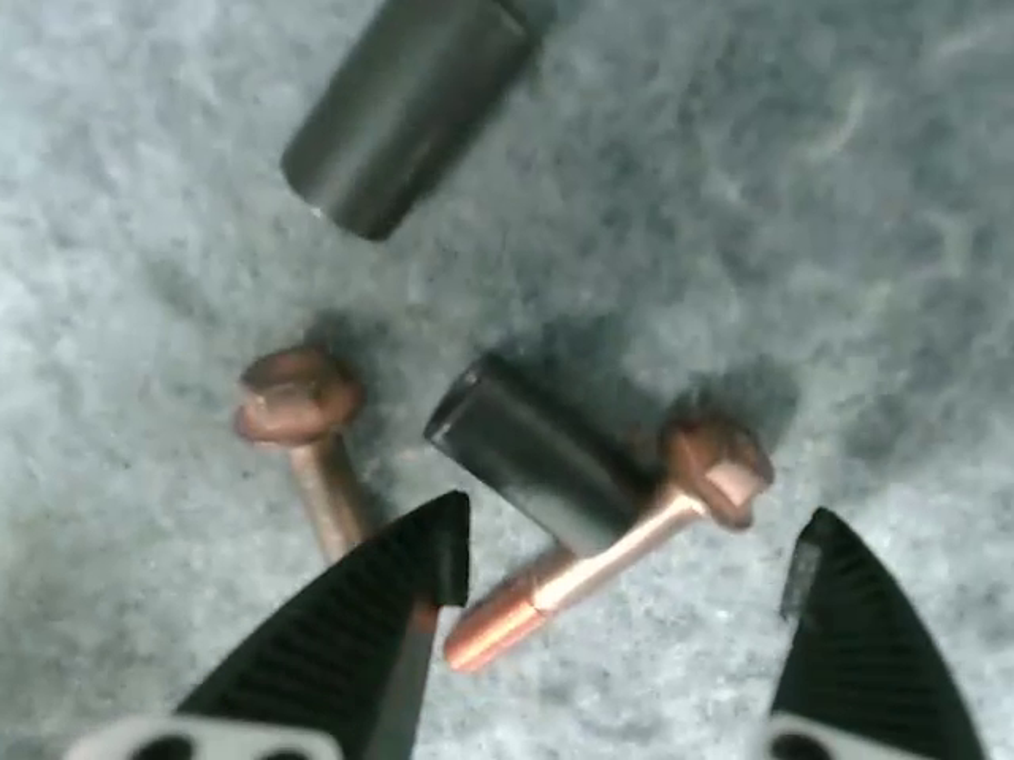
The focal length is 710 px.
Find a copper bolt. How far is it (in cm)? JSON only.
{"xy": [301, 396], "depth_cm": 11.5}
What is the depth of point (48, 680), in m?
0.158
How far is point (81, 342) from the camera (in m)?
0.124
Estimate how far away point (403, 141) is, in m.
0.094
